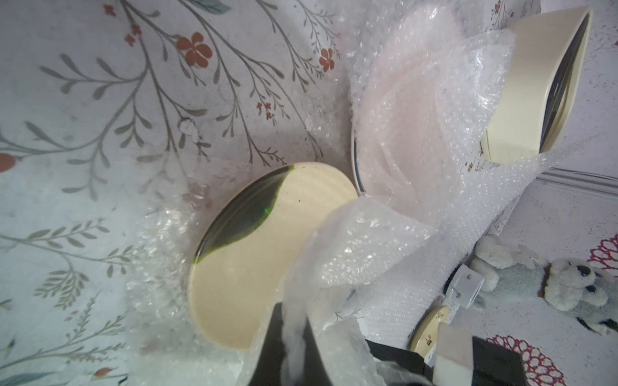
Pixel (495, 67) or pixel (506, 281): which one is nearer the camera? pixel (495, 67)
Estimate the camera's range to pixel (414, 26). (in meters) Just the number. 0.171
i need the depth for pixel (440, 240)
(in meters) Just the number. 0.360
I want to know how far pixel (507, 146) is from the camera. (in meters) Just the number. 0.309
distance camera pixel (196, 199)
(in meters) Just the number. 0.133
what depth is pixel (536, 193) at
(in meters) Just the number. 0.665
